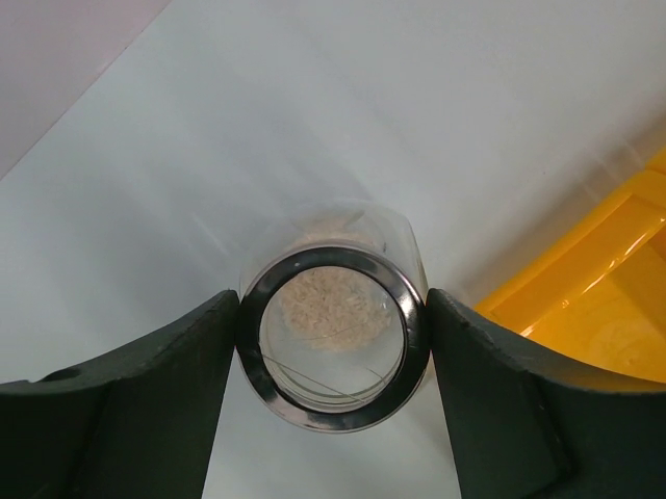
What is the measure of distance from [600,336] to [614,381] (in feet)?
0.644

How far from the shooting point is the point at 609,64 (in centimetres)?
22.3

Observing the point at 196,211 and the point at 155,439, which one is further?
the point at 196,211

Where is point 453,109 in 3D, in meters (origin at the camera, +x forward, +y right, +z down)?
(0.231, 0.066, -0.082)

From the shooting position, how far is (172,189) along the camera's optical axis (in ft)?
0.809

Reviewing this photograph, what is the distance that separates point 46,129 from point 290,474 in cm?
26.3

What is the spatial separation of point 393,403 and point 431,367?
111 millimetres

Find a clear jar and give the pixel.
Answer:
(333,364)

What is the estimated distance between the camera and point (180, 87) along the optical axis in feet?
0.790

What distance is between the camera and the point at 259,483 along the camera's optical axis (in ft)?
0.846

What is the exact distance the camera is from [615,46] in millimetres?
222

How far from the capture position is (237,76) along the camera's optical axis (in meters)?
0.238

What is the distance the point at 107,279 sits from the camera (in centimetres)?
25.5

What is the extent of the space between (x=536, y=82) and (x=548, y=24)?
32mm

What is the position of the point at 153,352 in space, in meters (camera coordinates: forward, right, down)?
(0.089, -0.040, 0.022)

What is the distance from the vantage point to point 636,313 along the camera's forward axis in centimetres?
23.0

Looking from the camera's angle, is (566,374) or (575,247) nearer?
(566,374)

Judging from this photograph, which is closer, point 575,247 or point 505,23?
point 575,247
